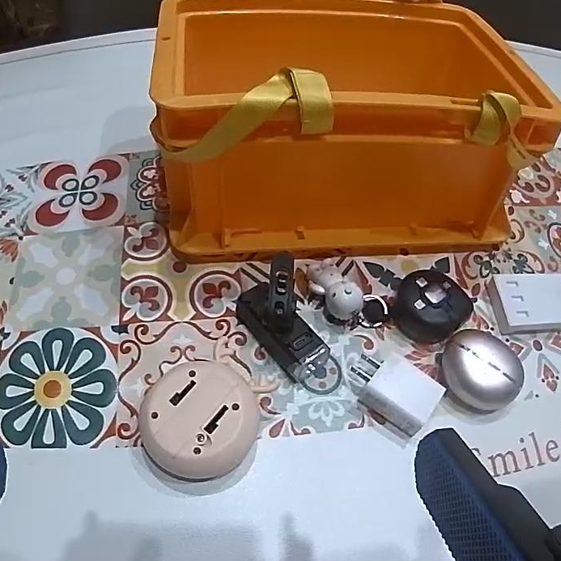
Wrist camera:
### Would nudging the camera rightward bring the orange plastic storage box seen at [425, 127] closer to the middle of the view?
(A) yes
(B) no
(A) yes

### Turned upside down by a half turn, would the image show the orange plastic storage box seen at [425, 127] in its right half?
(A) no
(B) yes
(A) no

